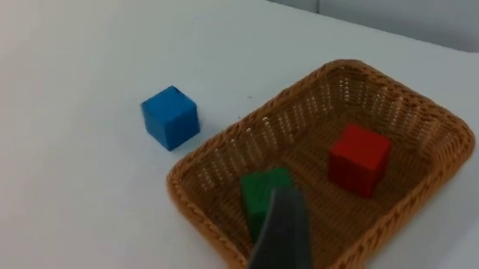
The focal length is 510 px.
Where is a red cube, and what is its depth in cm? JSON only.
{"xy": [360, 155], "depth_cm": 53.0}
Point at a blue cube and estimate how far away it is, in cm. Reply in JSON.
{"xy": [170, 113], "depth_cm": 60.8}
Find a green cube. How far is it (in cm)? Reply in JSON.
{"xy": [257, 185], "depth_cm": 50.8}
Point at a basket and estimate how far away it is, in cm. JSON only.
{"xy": [291, 132], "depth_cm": 61.2}
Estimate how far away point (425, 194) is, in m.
0.492
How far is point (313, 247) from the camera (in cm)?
51.0
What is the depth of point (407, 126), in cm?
59.9
